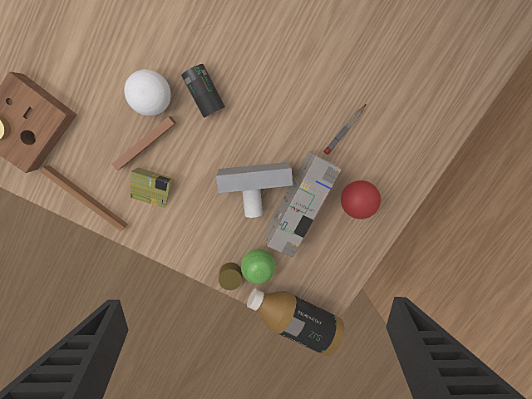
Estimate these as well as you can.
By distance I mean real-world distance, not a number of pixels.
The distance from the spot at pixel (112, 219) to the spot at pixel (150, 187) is 0.07 m.
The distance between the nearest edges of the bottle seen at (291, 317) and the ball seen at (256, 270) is 0.01 m.
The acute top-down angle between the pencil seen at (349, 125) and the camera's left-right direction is 52°.
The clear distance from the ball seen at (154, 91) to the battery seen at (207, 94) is 0.02 m.
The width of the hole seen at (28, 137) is 0.02 m.
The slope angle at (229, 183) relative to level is 0°.
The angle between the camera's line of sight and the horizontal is 74°.
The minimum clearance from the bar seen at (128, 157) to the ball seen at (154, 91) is 0.01 m.
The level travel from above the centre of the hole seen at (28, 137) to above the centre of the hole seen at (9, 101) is 0.05 m.
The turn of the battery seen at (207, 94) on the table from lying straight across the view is 64°.
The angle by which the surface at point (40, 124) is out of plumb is 90°.
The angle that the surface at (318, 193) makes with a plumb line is 90°.
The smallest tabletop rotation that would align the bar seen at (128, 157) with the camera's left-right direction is 38°.
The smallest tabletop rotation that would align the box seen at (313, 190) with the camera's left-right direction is 63°.
